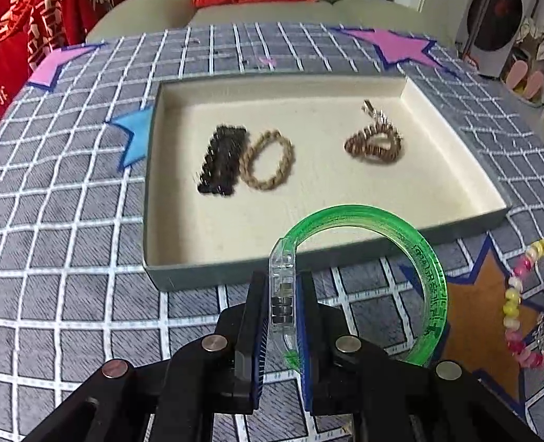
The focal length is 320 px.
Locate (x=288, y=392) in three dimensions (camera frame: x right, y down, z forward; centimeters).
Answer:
(0.9, 10.1, 17.1)

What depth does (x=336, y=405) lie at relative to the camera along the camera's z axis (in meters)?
0.06

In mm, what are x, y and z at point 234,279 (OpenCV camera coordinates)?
(-24, 37, 202)

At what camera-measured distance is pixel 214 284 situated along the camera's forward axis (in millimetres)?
203

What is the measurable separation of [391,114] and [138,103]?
0.946 ft

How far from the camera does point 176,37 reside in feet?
1.44

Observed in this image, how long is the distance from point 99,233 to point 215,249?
0.311ft

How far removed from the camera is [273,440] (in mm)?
154

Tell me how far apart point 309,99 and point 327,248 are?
211 millimetres

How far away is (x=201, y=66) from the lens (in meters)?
0.38

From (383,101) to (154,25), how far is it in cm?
61.0

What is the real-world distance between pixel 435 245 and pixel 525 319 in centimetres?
10.7

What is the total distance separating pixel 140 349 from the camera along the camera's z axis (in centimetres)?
17.9

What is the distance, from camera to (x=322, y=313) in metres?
0.09

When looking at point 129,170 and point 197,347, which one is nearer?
point 197,347

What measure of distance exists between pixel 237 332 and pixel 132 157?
24.3 cm

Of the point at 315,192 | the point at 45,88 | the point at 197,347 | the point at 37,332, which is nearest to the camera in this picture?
the point at 197,347

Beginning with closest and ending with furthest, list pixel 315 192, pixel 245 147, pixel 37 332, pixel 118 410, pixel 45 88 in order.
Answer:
pixel 118 410 < pixel 37 332 < pixel 315 192 < pixel 245 147 < pixel 45 88

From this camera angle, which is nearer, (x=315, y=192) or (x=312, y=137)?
(x=315, y=192)

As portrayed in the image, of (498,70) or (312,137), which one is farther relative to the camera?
(498,70)

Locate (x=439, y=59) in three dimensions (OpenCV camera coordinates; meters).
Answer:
(0.300, -0.284, 0.469)

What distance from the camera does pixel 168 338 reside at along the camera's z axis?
0.18 meters

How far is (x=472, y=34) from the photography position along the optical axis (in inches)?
48.16
